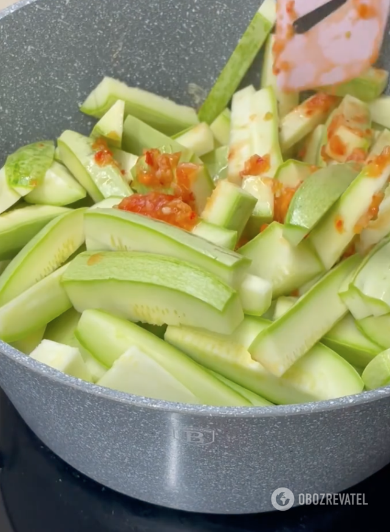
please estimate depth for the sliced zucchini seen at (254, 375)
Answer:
Close to 0.460 m.
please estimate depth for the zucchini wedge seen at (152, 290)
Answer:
Close to 0.460 m.
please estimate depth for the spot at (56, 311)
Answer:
Close to 0.497 m.
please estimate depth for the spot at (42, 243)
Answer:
Close to 0.507 m.
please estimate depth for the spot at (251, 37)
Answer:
Close to 0.600 m.
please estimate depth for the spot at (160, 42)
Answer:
Close to 0.613 m.
